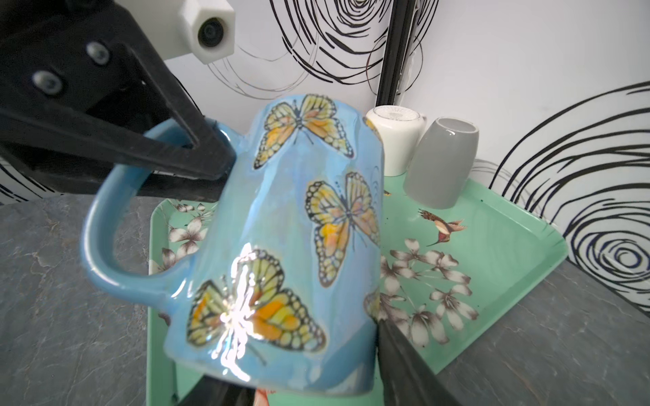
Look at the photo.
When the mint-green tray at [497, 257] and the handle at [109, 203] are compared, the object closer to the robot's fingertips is the handle.
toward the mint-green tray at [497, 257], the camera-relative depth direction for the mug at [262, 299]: farther
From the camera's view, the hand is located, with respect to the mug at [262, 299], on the right.
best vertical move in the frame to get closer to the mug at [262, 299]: up
